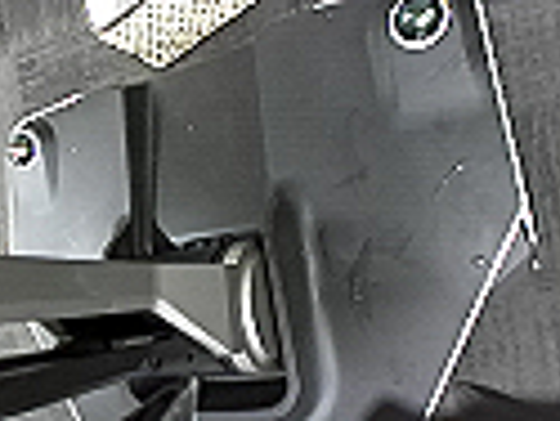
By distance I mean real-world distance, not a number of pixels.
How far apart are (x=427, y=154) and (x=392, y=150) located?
3.3 cm

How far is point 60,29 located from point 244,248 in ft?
2.708

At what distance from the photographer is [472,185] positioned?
0.360 m

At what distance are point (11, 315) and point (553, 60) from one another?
0.734 metres

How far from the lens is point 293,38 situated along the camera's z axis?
0.436 metres

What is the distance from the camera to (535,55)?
0.598 m

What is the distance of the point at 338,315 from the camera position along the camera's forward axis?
1.271 ft

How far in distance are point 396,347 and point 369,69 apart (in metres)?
0.274

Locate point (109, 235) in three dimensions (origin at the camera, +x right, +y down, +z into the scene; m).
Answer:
(-0.222, 0.032, 0.500)

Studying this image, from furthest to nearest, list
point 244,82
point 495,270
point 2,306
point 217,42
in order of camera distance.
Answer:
point 217,42 → point 244,82 → point 495,270 → point 2,306

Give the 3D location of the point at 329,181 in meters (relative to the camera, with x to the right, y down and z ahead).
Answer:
(0.050, -0.030, 0.406)

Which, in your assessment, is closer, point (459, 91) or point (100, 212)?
point (459, 91)

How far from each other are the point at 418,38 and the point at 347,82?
0.253 feet

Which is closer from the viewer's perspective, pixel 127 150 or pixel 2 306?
pixel 2 306

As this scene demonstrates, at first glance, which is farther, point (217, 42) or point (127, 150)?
point (217, 42)

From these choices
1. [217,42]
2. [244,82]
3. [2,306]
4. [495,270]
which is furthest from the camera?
[217,42]

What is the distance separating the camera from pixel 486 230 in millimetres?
352

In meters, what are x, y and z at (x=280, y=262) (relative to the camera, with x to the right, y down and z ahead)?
(0.000, 0.053, 0.401)

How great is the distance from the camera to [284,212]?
1.362 feet

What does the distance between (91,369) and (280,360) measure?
0.170 meters

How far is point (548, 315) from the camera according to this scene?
604 millimetres

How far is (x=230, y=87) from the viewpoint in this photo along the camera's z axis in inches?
19.92

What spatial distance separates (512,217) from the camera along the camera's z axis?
34.6 centimetres
